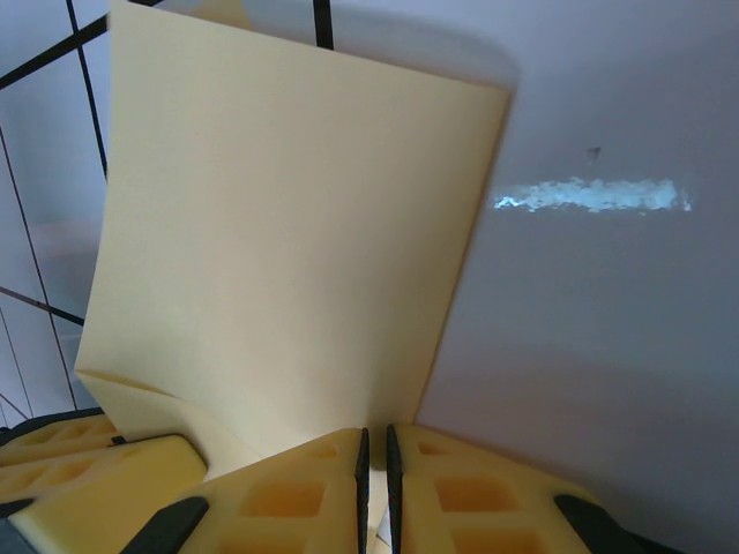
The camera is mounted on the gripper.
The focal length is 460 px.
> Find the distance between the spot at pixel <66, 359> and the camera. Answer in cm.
approximately 22.7 cm
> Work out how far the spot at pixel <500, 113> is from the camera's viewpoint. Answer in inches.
approximately 2.5 in
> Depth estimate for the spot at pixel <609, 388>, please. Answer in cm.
approximately 6.4 cm
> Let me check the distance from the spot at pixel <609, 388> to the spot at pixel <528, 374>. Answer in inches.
approximately 0.5 in
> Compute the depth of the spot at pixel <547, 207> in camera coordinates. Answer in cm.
approximately 6.3 cm
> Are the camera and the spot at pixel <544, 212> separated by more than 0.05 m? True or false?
true
